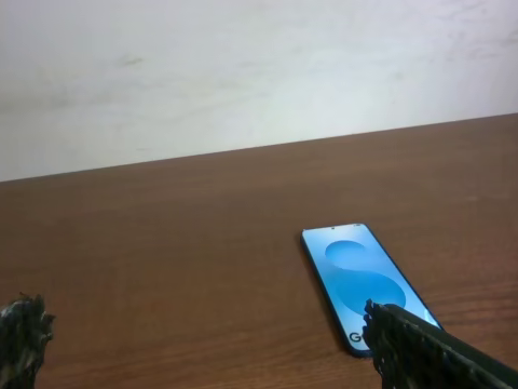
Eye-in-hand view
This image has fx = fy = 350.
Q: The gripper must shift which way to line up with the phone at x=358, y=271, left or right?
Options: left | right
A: right
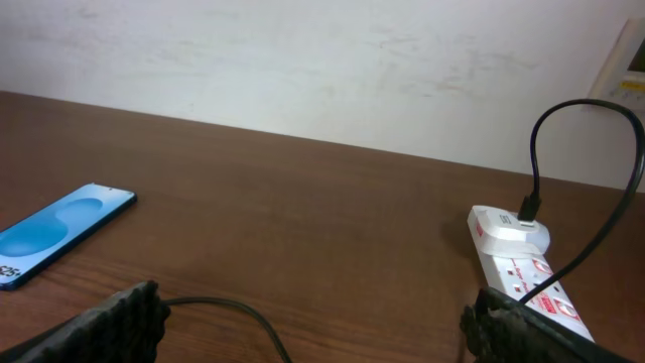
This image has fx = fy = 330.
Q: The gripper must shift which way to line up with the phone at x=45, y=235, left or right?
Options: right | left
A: left
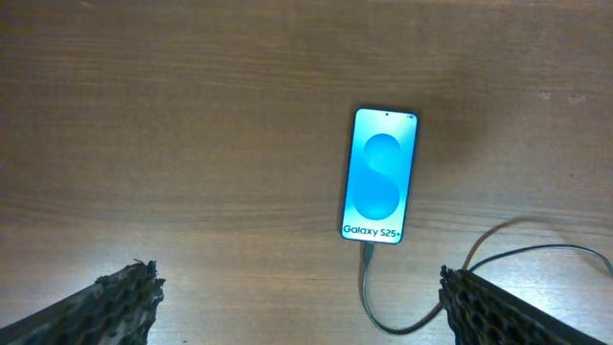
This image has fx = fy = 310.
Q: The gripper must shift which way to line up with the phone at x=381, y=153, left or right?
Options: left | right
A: right
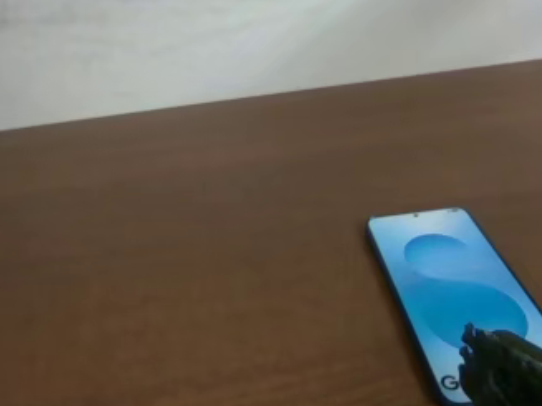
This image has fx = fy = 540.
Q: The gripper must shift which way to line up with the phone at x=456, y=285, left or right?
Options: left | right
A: right
